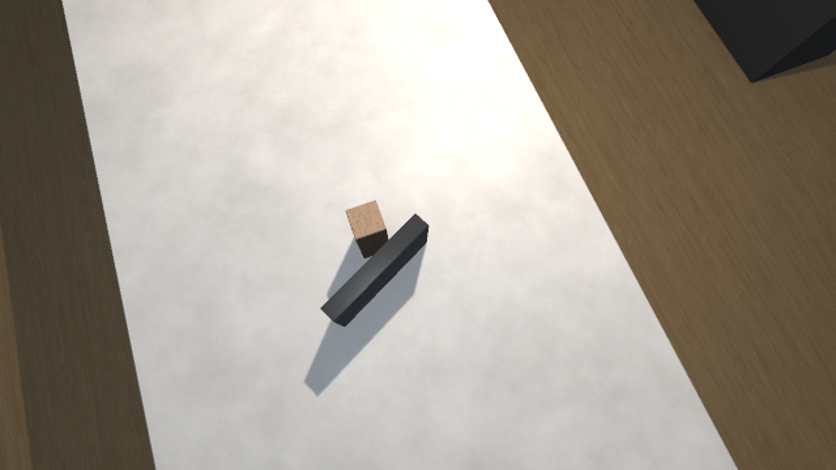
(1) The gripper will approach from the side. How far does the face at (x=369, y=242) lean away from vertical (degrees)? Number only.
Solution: 1
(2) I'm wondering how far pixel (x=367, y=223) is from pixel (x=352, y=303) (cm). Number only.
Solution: 7.1
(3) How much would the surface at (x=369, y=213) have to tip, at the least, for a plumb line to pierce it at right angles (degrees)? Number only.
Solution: 0
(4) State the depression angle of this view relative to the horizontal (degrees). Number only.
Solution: 74
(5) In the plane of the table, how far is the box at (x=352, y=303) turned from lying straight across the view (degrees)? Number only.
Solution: 47
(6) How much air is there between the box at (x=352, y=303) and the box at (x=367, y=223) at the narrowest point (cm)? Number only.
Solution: 0.5
